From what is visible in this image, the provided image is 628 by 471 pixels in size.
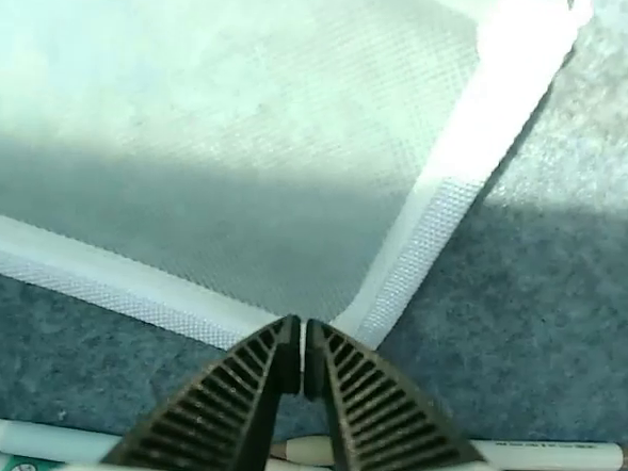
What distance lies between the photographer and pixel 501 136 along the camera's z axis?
142 mm

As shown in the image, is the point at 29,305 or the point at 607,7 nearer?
the point at 607,7

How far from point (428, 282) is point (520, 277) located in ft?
0.10

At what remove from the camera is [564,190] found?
147mm

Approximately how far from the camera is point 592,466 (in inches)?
6.95

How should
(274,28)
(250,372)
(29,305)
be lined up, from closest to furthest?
(250,372)
(274,28)
(29,305)

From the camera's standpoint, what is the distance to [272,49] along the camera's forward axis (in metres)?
0.14

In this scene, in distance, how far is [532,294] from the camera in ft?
0.53

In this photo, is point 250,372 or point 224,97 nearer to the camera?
point 250,372

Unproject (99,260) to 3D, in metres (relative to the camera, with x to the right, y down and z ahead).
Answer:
(-0.072, 0.008, 0.165)

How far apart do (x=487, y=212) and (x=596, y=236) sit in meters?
0.04

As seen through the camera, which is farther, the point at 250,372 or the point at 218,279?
the point at 218,279

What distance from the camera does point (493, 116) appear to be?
140 mm

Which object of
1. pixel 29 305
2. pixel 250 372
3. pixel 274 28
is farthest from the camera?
pixel 29 305

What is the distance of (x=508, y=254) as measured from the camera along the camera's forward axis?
15.6 centimetres

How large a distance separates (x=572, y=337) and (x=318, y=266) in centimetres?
9.3

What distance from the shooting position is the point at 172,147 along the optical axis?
15.0cm

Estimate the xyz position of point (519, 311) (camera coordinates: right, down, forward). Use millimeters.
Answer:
(71, 26, 163)

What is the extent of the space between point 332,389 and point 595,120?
10.9 cm

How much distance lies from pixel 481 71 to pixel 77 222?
0.14 metres

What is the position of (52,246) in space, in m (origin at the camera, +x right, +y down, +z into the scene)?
(-0.087, 0.004, 0.164)

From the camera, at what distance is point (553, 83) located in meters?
0.14

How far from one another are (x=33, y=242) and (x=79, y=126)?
4.4 cm
